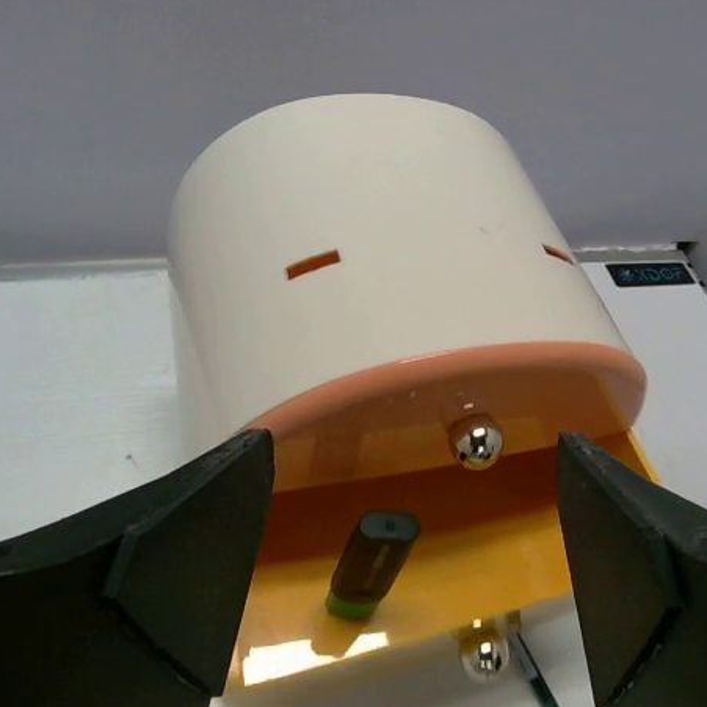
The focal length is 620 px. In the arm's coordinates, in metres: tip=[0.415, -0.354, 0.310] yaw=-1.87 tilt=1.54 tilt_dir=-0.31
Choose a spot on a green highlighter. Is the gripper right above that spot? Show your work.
Green highlighter: pixel (380, 543)
Going straight down, the gripper lands at: (313, 641)
Offset right in the image ~ 0.011 m
Offset up in the image ~ 0.013 m
Image right, in the arm's axes = (cos(yaw), sin(yaw)) = (cos(-1.87), sin(-1.87)) = (-0.295, -0.956)
Image up, in the arm's axes = (-sin(yaw), cos(yaw)) = (0.956, -0.295)
Move = offset right * image right + offset up * image up = 0.011 * (-0.295, -0.956) + 0.013 * (0.956, -0.295) = (0.009, -0.014) m
New position = tip + move = (0.415, -0.354) + (0.009, -0.014) = (0.424, -0.368) m
Length of the move = sqrt(0.009**2 + (-0.014)**2) = 0.017 m
Lined up (within 0.02 m)? 0.017 < 0.02, so yes
